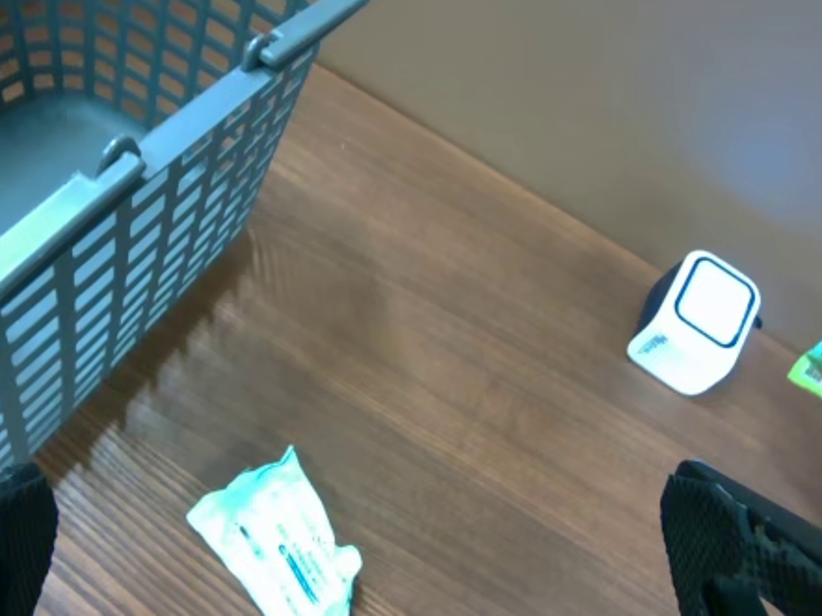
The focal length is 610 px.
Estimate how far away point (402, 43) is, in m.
0.701
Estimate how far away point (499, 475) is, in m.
0.509
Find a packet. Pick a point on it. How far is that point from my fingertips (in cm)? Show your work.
Where the fingertips would meet: at (359, 495), depth ≈ 9.5 cm
Packet: at (263, 523), depth ≈ 40.4 cm
Ahead = object depth - fingertip depth = 40.4 - 9.5 = 30.9 cm
Right of the fingertips ≈ -6.8 cm
Down from the fingertips ≈ 12.9 cm
Distance = √(ahead² + right² + down²) = √(30.9² + (-6.8)² + 12.9²) = 34.2 cm
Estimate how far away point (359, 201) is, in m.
0.646
